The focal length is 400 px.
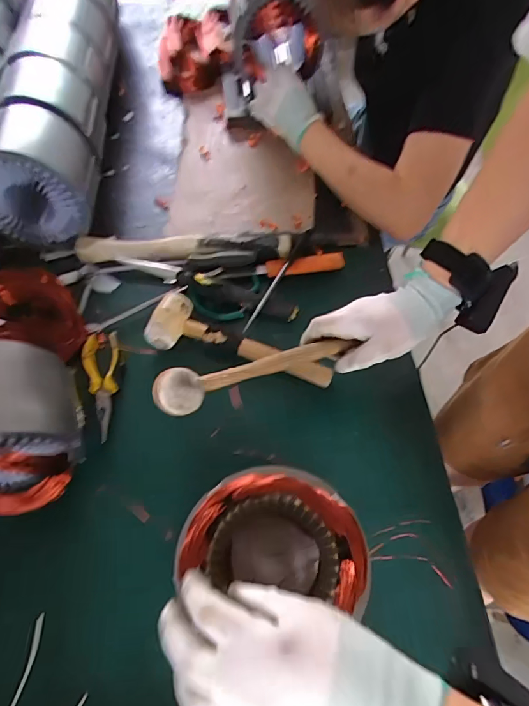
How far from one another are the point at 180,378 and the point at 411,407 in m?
0.370

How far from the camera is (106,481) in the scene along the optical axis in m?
0.476

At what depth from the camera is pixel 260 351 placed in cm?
55.6

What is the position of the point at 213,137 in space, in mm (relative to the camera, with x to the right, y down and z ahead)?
(-102, -412, 860)

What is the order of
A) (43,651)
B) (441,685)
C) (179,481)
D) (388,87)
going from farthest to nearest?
(388,87) > (179,481) > (43,651) > (441,685)

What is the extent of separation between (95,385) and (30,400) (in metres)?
0.139

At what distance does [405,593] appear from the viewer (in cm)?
41.1

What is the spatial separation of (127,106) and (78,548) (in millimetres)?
889

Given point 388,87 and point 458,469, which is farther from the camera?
point 388,87

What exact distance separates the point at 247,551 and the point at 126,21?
4.189 feet

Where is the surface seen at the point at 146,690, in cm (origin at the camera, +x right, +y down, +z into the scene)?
(-12.1, 34.6, 36.1)

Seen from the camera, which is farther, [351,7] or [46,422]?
[351,7]

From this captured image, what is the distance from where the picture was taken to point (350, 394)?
600 millimetres

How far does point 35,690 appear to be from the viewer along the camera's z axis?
14.05 inches

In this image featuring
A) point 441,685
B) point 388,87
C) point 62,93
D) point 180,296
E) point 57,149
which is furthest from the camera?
point 388,87

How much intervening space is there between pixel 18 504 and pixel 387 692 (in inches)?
16.04

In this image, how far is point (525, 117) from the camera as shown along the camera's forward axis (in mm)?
362

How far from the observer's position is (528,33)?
29.7cm

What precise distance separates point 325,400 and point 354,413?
0.152 ft

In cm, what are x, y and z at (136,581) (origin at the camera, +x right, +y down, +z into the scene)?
(-14.7, 26.5, 42.4)

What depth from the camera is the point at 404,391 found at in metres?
0.592

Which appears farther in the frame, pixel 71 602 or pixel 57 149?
pixel 57 149

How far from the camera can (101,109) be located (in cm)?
77.4
